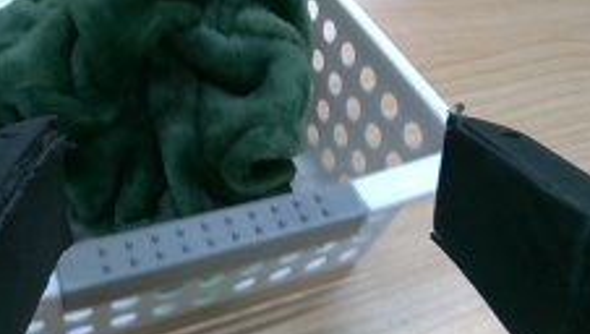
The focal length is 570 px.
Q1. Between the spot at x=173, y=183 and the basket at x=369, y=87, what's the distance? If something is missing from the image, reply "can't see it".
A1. 3.1 inches

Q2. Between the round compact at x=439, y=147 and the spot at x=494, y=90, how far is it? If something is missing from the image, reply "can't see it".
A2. can't see it

